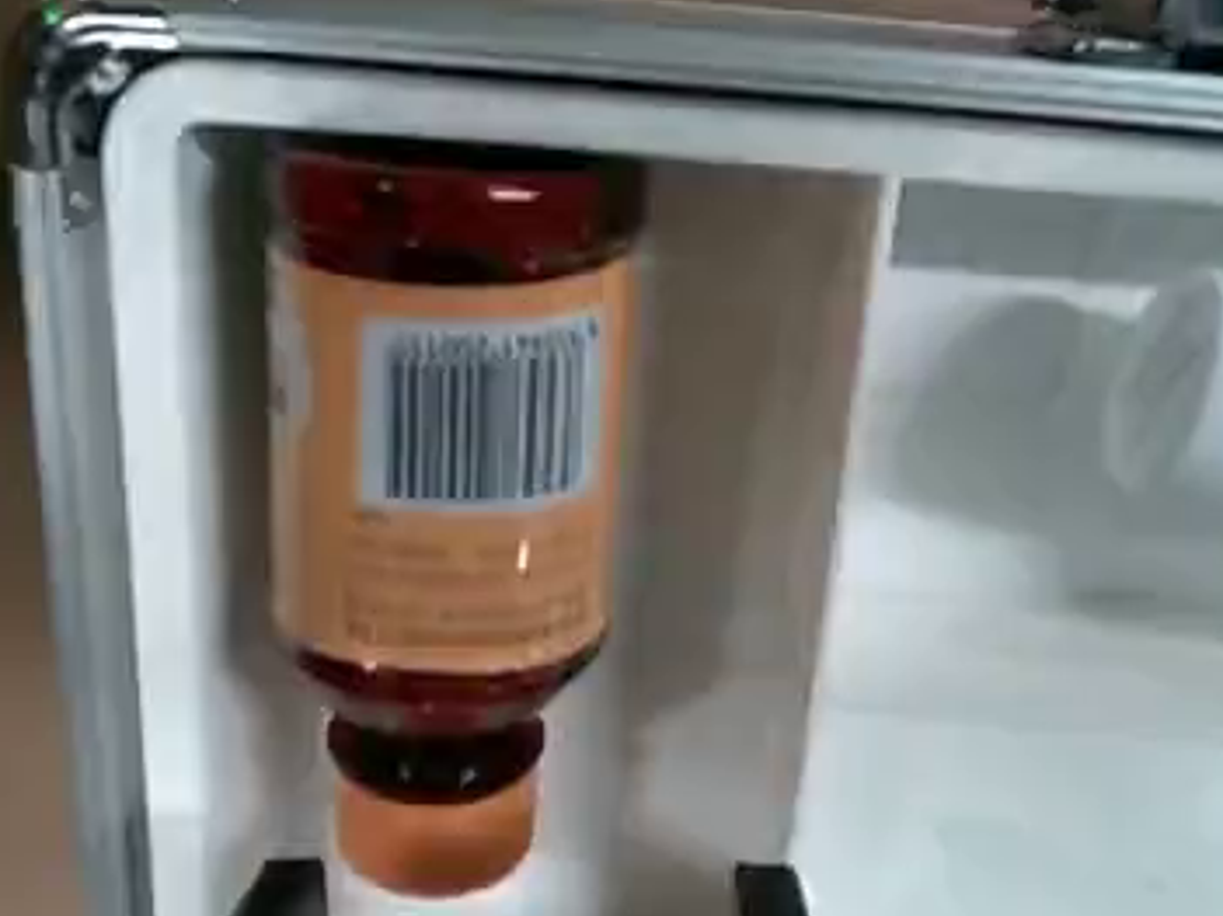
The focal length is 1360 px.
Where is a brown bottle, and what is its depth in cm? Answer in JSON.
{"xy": [447, 280], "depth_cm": 14.5}
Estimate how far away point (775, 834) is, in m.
0.194
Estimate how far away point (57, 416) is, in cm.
15.6
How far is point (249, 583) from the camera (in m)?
0.178
